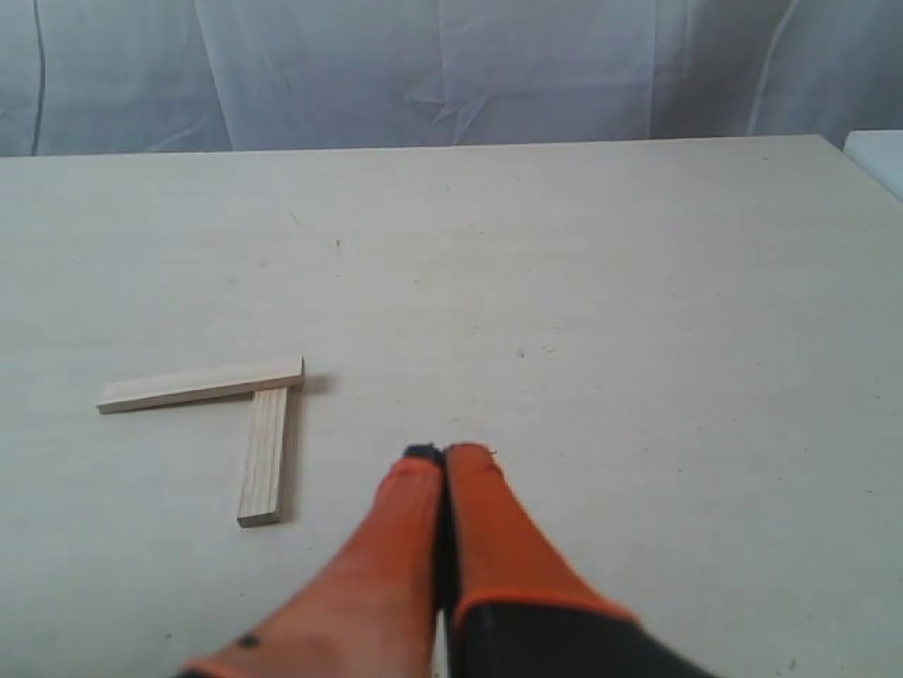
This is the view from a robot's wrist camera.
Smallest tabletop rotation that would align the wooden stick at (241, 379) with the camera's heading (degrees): 86°
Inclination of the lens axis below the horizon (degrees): 39°
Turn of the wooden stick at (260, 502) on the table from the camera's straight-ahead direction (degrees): 7°
